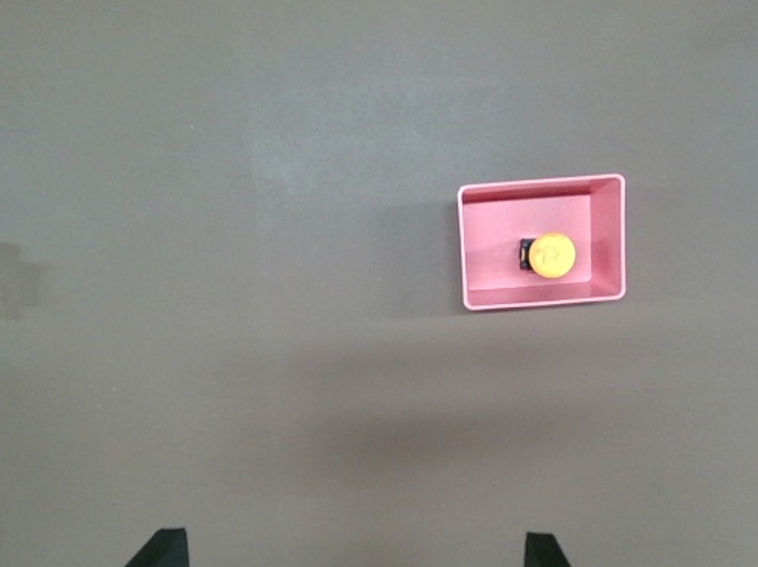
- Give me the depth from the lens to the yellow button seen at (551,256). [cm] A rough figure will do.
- 49 cm
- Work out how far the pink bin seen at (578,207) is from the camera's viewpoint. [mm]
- 561 mm
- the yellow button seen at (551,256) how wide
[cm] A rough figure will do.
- 4 cm
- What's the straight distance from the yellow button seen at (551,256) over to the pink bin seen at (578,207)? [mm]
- 103 mm
